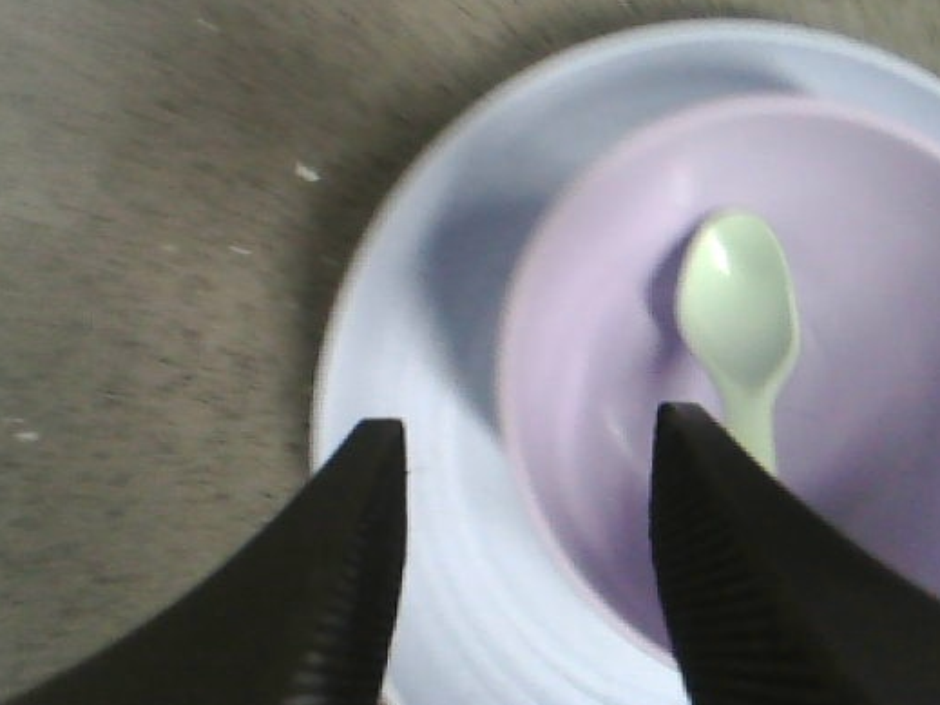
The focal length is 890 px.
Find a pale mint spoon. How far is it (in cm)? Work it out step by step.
Position in the image: (736, 292)
Edges: (687, 343), (797, 343)
Apparent size = 797 - 687 = 110 px
True size ≈ 3.0 cm
Distance = focal length * true size / apparent size = 890 * 3.0 / 110 = 24.3 cm
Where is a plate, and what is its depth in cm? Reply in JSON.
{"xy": [498, 637], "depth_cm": 23.5}
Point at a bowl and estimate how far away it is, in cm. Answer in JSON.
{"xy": [930, 417], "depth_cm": 24.3}
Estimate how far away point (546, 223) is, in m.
0.206
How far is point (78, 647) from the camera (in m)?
0.248
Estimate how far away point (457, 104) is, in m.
0.263
